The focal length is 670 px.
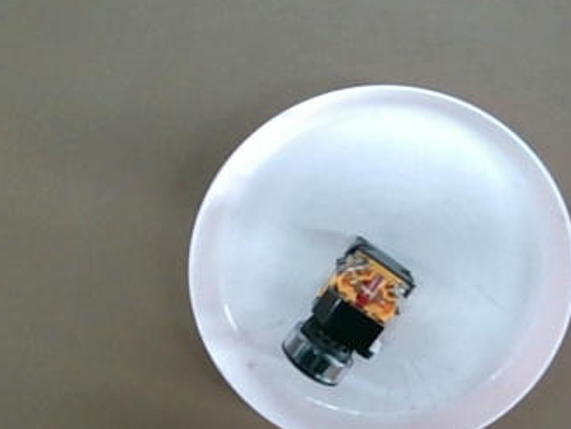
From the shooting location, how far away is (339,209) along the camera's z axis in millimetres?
327

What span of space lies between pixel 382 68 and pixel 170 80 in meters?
0.10

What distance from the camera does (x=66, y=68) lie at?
0.33 meters

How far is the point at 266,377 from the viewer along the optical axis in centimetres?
34.2

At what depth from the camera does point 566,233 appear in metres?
0.30

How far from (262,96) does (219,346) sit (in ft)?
0.41

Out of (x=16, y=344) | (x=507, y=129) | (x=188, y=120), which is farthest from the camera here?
(x=16, y=344)

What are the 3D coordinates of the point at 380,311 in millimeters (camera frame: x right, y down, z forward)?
(45, 45, 308)

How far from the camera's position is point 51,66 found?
0.33 m

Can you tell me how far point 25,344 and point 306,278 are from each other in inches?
6.11

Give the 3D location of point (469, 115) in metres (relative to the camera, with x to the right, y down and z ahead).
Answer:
(0.083, -0.044, 0.301)

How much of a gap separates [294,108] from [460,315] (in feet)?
0.43

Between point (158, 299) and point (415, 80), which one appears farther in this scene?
point (158, 299)

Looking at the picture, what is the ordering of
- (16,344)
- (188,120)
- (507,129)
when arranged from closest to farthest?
(507,129)
(188,120)
(16,344)

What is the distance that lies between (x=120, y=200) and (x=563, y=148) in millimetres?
217

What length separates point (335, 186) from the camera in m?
0.33

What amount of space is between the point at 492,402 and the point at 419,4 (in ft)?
0.65

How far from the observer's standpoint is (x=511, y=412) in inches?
13.40

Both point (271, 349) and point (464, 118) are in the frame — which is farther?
point (271, 349)

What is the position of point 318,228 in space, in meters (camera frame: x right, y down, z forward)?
(0.017, 0.007, 0.330)

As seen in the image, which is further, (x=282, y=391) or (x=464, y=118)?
(x=282, y=391)

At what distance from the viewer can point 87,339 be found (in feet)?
1.18

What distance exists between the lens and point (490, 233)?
1.048ft
